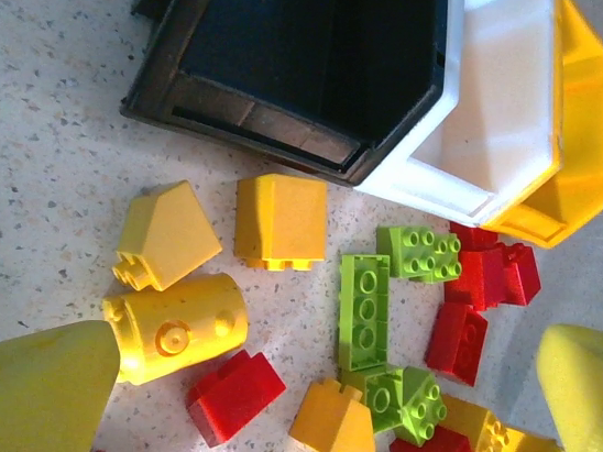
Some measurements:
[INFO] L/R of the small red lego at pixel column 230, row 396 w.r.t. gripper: left
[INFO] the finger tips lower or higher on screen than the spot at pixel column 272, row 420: higher
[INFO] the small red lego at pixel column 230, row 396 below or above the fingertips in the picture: below
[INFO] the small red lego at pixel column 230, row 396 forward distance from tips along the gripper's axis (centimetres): 4.5
